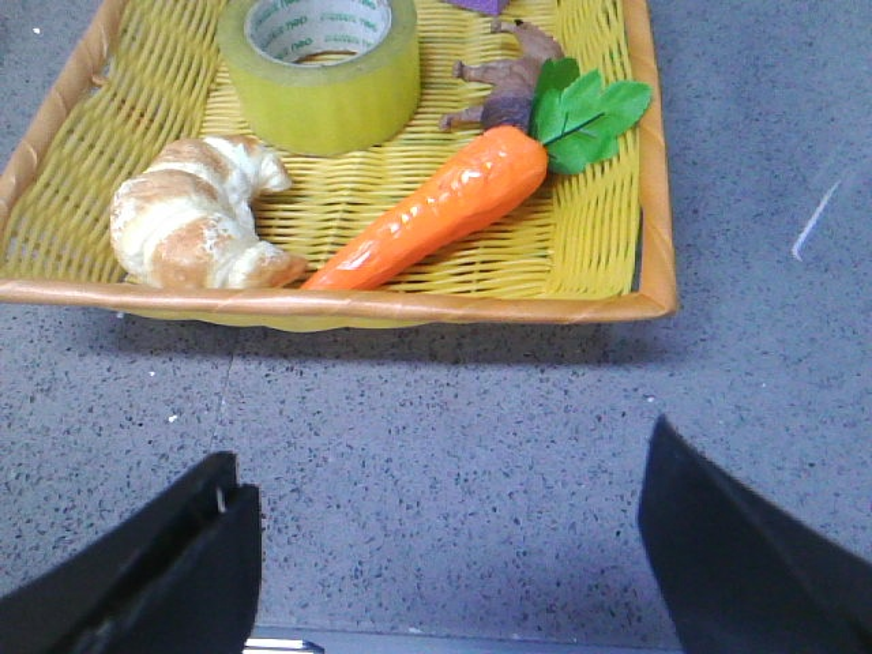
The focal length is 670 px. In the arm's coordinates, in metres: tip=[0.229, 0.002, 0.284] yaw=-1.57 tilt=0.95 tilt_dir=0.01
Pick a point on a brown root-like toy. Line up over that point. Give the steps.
Brown root-like toy: pixel (512, 78)
Where the gripper would land: (461, 645)
Gap right in the picture ≈ 0.039 m
Gap up in the picture ≈ 0.272 m
Picture right, in the arm's axes = (cos(yaw), sin(yaw)) = (cos(-1.57), sin(-1.57)) = (0.001, -1.000)
Picture up, in the arm's axes = (-sin(yaw), cos(yaw)) = (1.000, 0.001)
Move = gap right × picture right + gap up × picture up = 0.039 × (0.001, -1.000) + 0.272 × (1.000, 0.001) = (0.272, -0.039) m
Goal = tip + move = (0.229, 0.002) + (0.272, -0.039) = (0.501, -0.037) m
Length of the move = √(0.272² + (-0.039)²) = 0.275 m
Lined up before the move (within 0.02 m)? 0.275 ≥ 0.02, so no
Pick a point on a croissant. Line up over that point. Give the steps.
Croissant: pixel (183, 232)
Where the gripper would land: (461, 645)
Gap right in the picture ≈ -0.114 m
Gap up in the picture ≈ 0.154 m
Picture right, in the arm's axes = (cos(yaw), sin(yaw)) = (cos(-1.57), sin(-1.57)) = (0.001, -1.000)
Picture up, in the arm's axes = (-sin(yaw), cos(yaw)) = (1.000, 0.001)
Move = gap right × picture right + gap up × picture up = -0.114 × (0.001, -1.000) + 0.154 × (1.000, 0.001) = (0.154, 0.114) m
Goal = tip + move = (0.229, 0.002) + (0.154, 0.114) = (0.383, 0.116) m
Length of the move = √(0.154² + 0.114²) = 0.192 m
Lined up before the move (within 0.02 m)? 0.192 ≥ 0.02, so no
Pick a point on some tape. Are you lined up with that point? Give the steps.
Tape: pixel (309, 105)
Where the gripper would land: (461, 645)
Gap right in the picture ≈ -0.069 m
Gap up in the picture ≈ 0.250 m
Picture right, in the arm's axes = (cos(yaw), sin(yaw)) = (cos(-1.57), sin(-1.57)) = (0.001, -1.000)
Picture up, in the arm's axes = (-sin(yaw), cos(yaw)) = (1.000, 0.001)
Move = gap right × picture right + gap up × picture up = -0.069 × (0.001, -1.000) + 0.250 × (1.000, 0.001) = (0.250, 0.069) m
Goal = tip + move = (0.229, 0.002) + (0.250, 0.069) = (0.479, 0.071) m
Length of the move = √(0.250² + 0.069²) = 0.259 m
Lined up (within 0.02 m)? 0.259 ≥ 0.02, so no
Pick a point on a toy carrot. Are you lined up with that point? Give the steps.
Toy carrot: pixel (574, 119)
Where the gripper would land: (461, 645)
Gap right in the picture ≈ 0.065 m
Gap up in the picture ≈ 0.225 m
Picture right, in the arm's axes = (cos(yaw), sin(yaw)) = (cos(-1.57), sin(-1.57)) = (0.001, -1.000)
Picture up, in the arm's axes = (-sin(yaw), cos(yaw)) = (1.000, 0.001)
Move = gap right × picture right + gap up × picture up = 0.065 × (0.001, -1.000) + 0.225 × (1.000, 0.001) = (0.225, -0.065) m
Goal = tip + move = (0.229, 0.002) + (0.225, -0.065) = (0.454, -0.063) m
Length of the move = √(0.225² + (-0.065)²) = 0.234 m
Lined up (within 0.02 m)? 0.234 ≥ 0.02, so no
